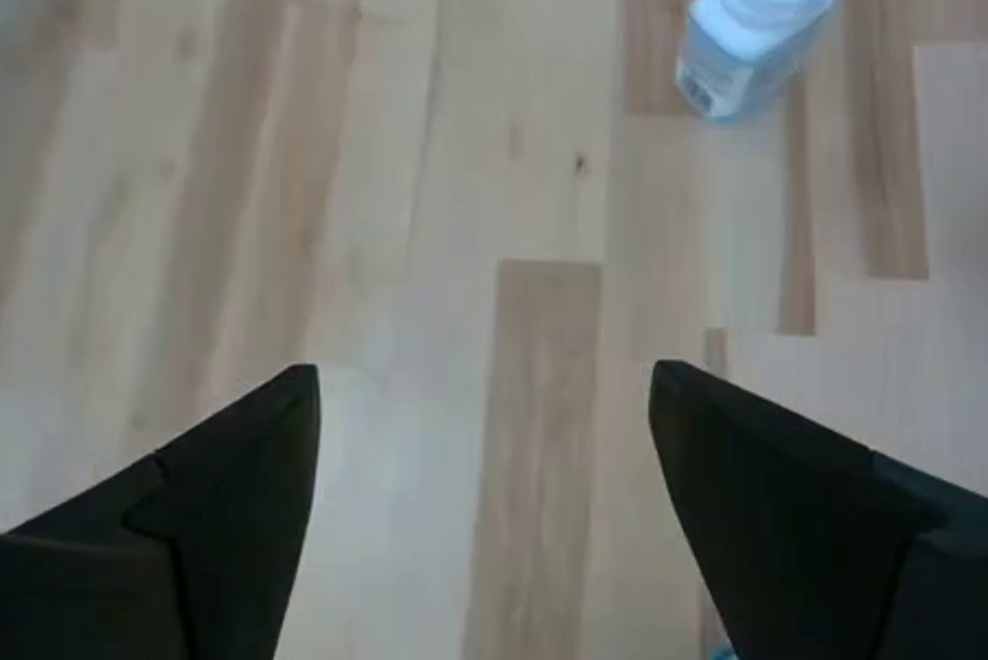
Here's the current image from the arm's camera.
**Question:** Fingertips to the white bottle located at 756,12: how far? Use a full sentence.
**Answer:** The white bottle located at 756,12 lies roughly 0.217 meters from the fingertips.

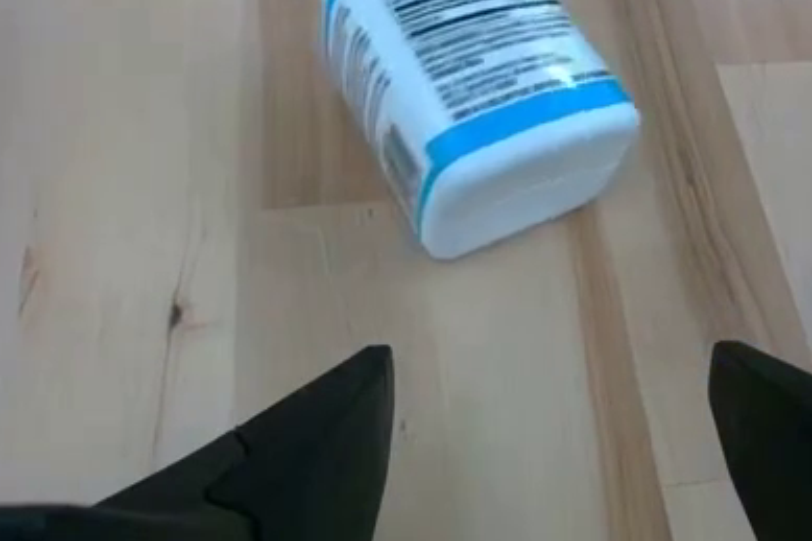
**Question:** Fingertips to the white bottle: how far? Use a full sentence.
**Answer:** The white bottle lies roughly 0.065 meters from the fingertips.

